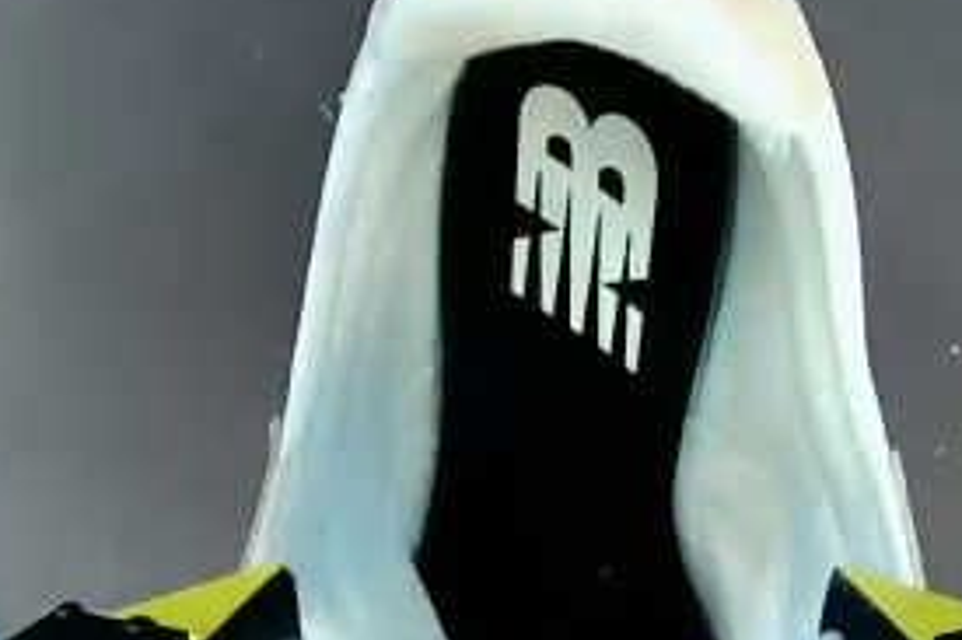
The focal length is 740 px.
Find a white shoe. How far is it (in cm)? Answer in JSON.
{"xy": [582, 456], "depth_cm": 16.3}
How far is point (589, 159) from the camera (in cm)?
14.6
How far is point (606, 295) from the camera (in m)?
0.154
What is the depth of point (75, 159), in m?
0.200
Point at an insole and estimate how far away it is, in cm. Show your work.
Pixel: (589, 169)
Opposite edges: (441, 382), (689, 391)
Apparent size = √((689 - 441)² + (391 - 382)²) = 248 px
True size ≈ 5.4 cm
Depth = focal length × true size / apparent size = 740 × 5.4 / 248 = 16.1 cm
